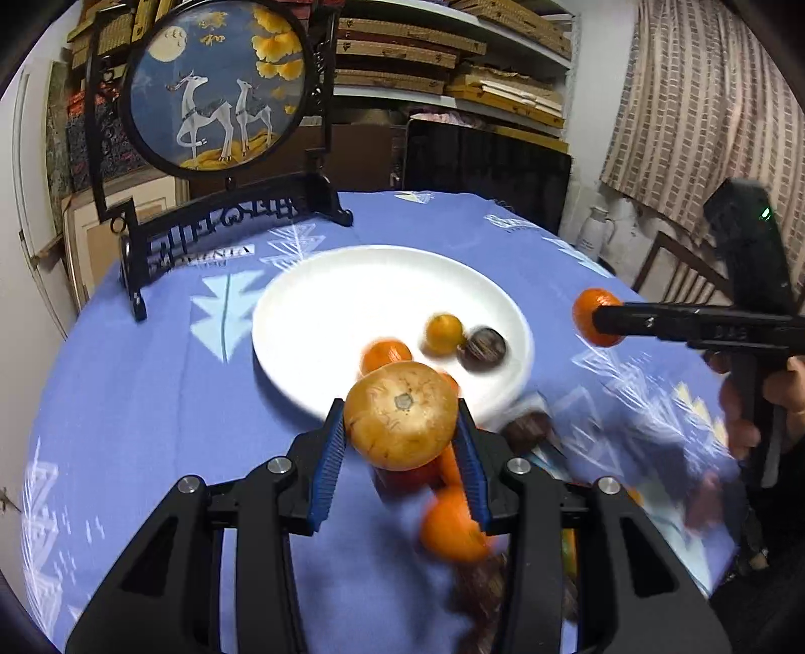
### Farther one, the yellow-brown fruit or the white plate?
The white plate

### width of the yellow-brown fruit?
About 4.0 centimetres

### Depth of the blue tabletop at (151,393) from the viewer?
About 21.0 centimetres

